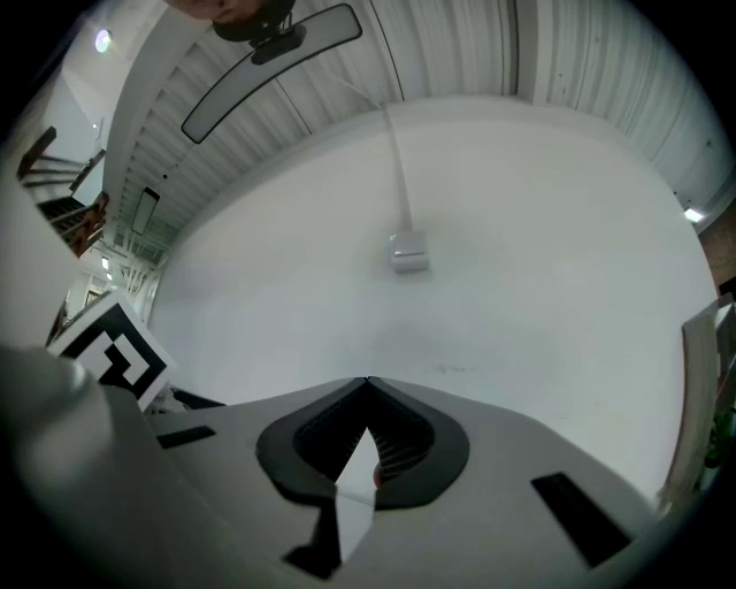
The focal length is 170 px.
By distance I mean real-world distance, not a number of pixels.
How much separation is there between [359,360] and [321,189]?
2.181 feet

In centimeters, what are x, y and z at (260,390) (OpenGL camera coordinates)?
(-32.2, -29.4, -43.0)

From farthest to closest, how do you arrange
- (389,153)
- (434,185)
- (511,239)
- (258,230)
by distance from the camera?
(258,230) > (389,153) > (434,185) > (511,239)

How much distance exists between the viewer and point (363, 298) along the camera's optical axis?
0.422 metres

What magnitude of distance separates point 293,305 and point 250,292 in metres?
0.245

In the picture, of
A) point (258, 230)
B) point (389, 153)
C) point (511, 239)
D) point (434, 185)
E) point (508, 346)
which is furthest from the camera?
point (258, 230)

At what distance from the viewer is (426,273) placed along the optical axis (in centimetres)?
39.3

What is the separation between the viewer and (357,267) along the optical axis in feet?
1.506

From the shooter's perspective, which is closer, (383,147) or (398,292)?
(398,292)

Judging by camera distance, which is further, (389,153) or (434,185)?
(389,153)

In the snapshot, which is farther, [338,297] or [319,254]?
[319,254]

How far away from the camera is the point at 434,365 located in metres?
0.321

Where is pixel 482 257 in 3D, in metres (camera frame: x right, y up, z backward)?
(0.266, 0.082, -0.360)

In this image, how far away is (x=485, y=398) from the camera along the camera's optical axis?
265mm

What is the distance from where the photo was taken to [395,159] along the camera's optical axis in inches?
22.57

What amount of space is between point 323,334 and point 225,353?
1.499 feet

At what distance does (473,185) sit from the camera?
430 millimetres

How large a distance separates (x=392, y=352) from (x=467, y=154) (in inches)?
27.66

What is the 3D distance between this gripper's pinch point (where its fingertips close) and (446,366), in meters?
0.279

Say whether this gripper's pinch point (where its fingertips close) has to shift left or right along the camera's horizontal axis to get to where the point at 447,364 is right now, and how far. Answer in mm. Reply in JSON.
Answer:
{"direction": "right", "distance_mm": 164}

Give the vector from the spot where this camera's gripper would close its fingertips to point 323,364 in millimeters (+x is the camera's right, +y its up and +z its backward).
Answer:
(-101, -122, -291)

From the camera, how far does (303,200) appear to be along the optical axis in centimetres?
66.4

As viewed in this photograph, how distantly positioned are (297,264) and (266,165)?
1203mm

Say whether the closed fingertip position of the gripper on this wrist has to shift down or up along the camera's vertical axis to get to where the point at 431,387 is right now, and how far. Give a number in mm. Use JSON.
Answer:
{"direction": "down", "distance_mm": 134}

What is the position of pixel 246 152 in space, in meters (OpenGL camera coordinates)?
(-1.060, 1.217, -1.083)

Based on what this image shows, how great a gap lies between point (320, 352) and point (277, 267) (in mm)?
348

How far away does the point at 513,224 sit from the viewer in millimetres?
356
